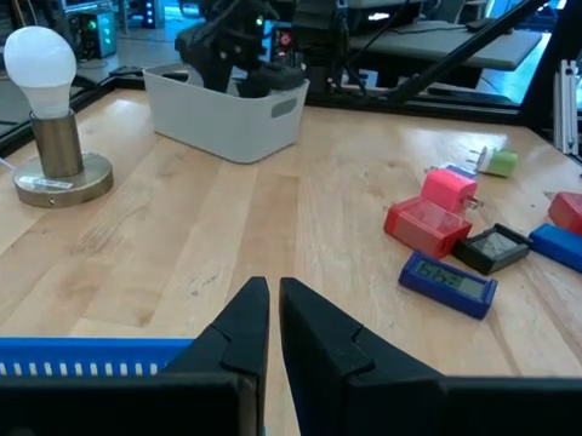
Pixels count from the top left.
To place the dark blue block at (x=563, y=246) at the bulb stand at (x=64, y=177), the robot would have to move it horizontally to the left in the image.
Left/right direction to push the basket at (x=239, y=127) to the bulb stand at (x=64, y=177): left.
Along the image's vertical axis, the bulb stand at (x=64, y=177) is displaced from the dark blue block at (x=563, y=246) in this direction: up.
